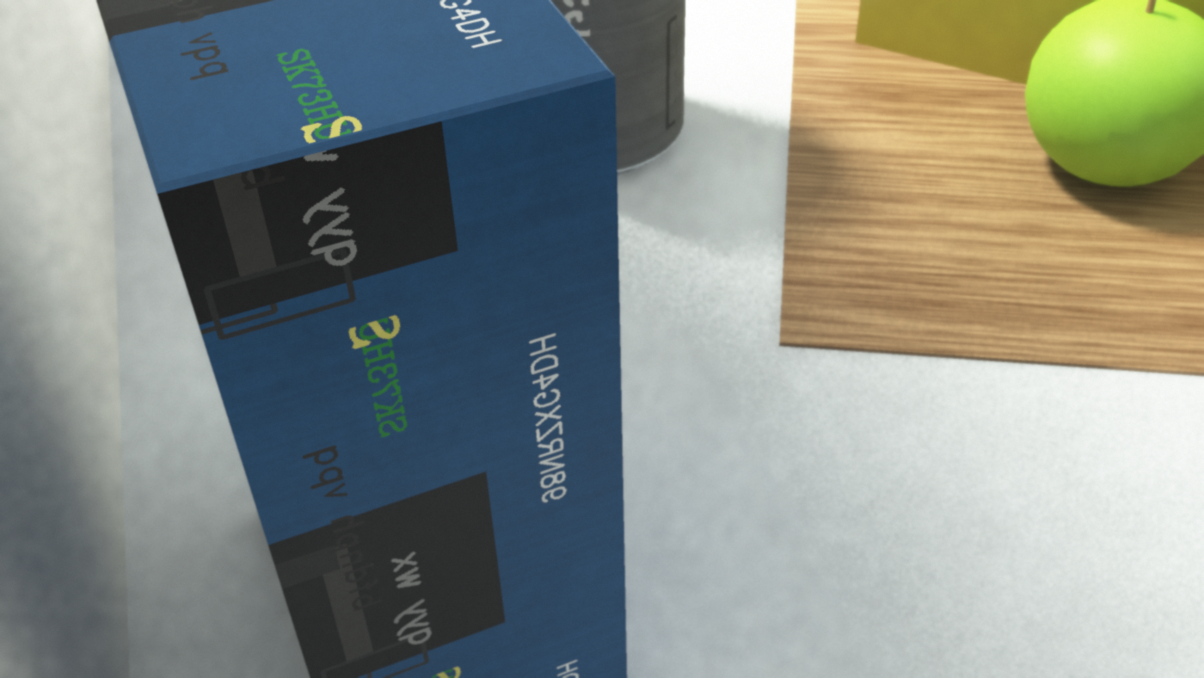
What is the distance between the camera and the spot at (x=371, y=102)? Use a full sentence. The spot at (x=371, y=102) has a depth from the camera of 6.6 inches.
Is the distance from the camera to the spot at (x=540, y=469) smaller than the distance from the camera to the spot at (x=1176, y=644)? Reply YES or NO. YES
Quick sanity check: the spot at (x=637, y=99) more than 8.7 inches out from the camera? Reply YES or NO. YES
